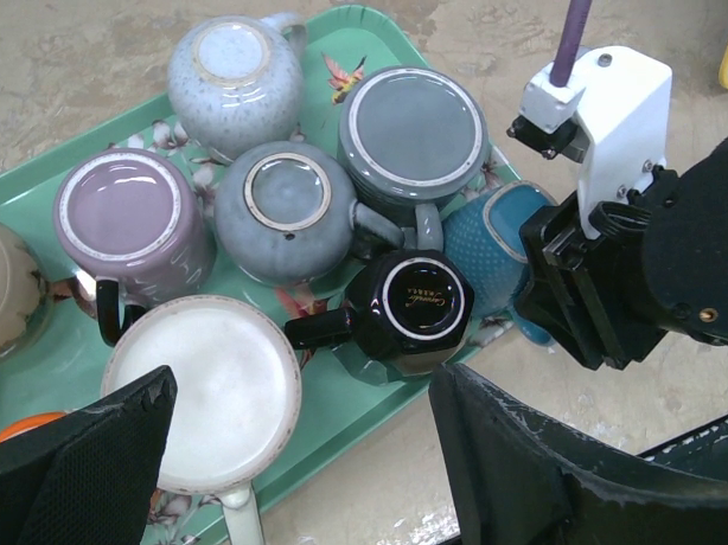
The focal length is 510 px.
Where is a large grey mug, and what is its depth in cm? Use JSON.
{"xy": [415, 139], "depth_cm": 33.9}
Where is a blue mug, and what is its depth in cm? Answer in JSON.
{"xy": [485, 249], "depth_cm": 31.5}
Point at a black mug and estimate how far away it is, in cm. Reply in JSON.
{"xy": [401, 314], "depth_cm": 28.0}
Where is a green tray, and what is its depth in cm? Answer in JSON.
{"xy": [45, 382], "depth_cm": 35.5}
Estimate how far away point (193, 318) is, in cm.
26.7
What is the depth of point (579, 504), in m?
0.071
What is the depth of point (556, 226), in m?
0.243
